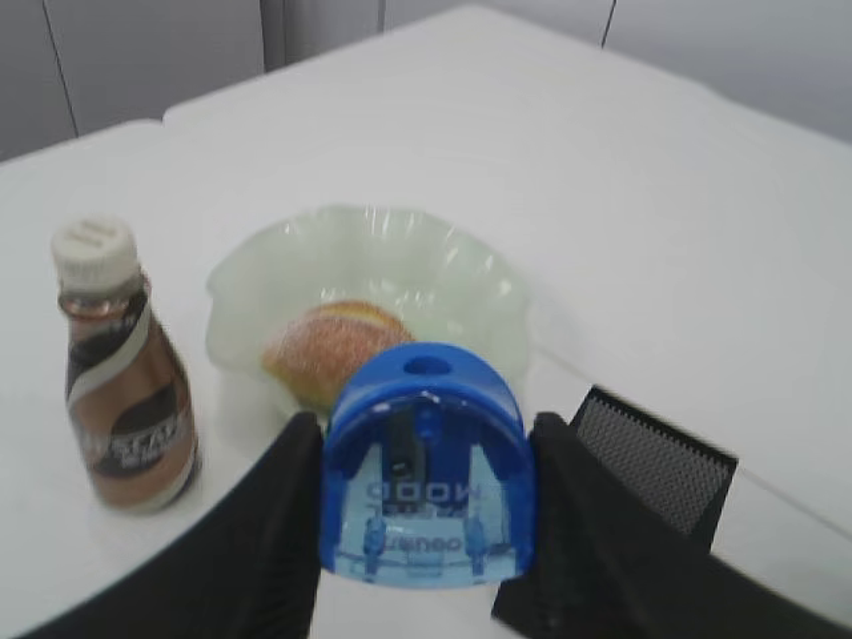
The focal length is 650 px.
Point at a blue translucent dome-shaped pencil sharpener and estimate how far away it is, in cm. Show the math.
Position in the image: (430, 471)
Opposite edges: (425, 588), (435, 344)
Span in the image = √((435 − 425)² + (588 − 344)²) = 244 px
Actual span ≈ 4.1 cm
Depth = focal length × actual span / span in the image = 650 × 4.1 / 244 = 10.9 cm
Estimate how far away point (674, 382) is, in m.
0.49
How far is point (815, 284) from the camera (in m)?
0.59
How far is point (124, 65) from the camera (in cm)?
122.4
